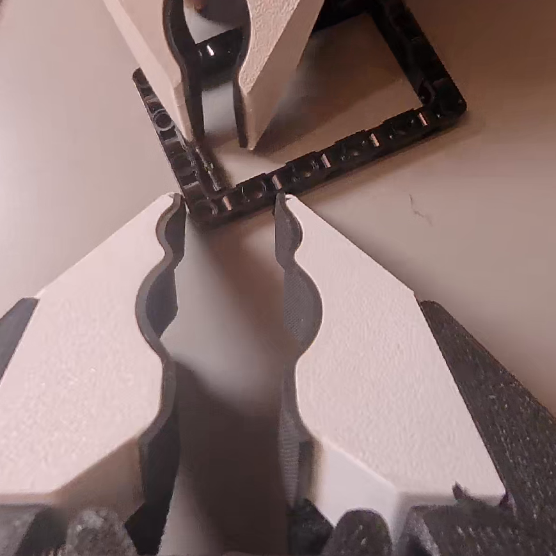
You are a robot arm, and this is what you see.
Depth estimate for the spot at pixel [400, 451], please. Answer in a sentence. The depth is 7.2 cm.
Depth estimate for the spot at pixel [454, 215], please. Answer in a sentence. The depth is 15.9 cm.
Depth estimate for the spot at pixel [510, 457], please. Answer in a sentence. The depth is 7.3 cm.
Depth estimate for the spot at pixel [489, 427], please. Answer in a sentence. The depth is 7.6 cm.
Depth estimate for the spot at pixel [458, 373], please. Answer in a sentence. The depth is 8.4 cm.
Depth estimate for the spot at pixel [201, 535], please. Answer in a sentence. The depth is 13.9 cm.
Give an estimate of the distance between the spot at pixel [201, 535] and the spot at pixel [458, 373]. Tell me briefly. Around 9.1 cm.
